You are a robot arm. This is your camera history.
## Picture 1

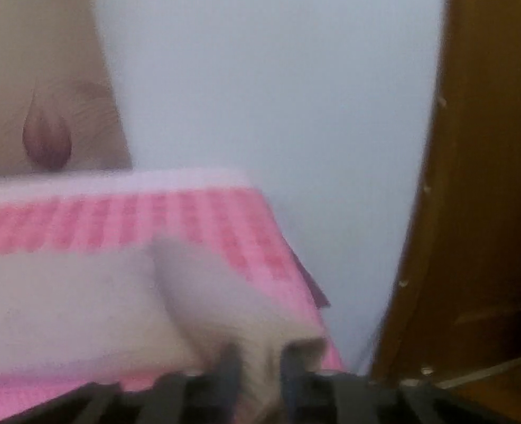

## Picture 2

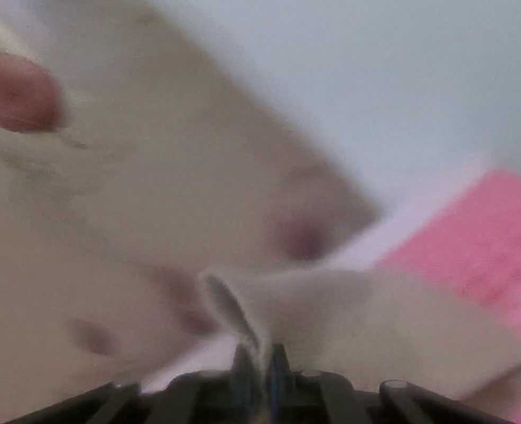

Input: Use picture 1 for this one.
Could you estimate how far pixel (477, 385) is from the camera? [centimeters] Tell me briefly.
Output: 81.4 cm, roughly.
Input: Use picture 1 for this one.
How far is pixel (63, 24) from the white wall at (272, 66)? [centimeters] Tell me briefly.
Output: Somewhere around 23.9 cm.
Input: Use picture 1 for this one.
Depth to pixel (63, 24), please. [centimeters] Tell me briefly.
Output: Maybe 35.3 cm.
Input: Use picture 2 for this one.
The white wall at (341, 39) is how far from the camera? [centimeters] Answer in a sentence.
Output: The camera is 42.7 cm from the white wall at (341, 39).
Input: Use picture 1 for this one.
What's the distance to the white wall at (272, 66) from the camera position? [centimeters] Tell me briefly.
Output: About 43.4 cm from the camera.
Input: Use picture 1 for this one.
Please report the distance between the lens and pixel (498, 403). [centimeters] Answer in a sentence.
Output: Its depth is about 75.5 cm.
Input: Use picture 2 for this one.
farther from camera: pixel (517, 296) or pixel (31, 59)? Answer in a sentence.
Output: It's pixel (31, 59).
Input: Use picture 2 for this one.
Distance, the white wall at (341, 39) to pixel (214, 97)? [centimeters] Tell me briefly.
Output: Roughly 16.2 cm.
